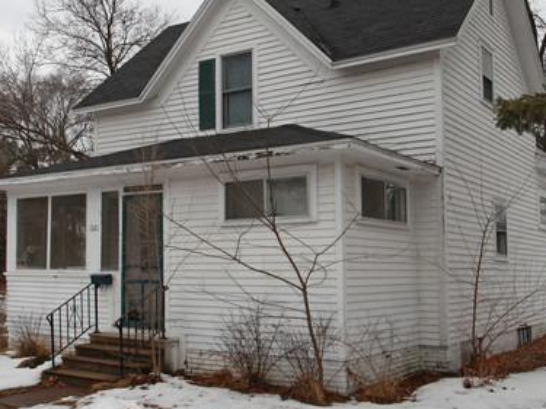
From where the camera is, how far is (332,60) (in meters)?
11.5

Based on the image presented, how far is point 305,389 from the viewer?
9037 millimetres

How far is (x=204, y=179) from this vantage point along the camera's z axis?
10.9 m

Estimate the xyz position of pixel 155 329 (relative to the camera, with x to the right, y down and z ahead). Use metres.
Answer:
(-1.75, 1.86, 10.98)

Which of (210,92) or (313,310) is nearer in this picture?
(313,310)

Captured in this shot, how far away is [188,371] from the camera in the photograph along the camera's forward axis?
35.0ft

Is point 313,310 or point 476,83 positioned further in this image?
point 476,83

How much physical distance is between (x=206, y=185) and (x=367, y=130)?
275cm

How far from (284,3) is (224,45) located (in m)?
1.92

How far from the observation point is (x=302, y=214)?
10004 mm

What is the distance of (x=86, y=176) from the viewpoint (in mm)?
11617

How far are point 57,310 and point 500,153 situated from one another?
8.49 m

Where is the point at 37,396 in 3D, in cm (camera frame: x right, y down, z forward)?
(-303, 246, 964)

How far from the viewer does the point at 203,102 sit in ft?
42.9

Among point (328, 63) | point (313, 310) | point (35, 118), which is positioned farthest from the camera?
point (35, 118)

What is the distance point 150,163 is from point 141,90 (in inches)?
154

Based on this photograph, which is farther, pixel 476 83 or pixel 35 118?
pixel 35 118

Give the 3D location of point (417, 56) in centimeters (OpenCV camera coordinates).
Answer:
(224, -231, 1089)

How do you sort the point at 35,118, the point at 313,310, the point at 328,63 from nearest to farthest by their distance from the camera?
the point at 313,310, the point at 328,63, the point at 35,118

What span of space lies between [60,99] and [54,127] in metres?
2.33

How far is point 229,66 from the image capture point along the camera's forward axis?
42.8 feet

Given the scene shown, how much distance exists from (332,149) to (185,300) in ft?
11.3

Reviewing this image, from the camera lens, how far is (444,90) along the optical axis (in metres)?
11.0
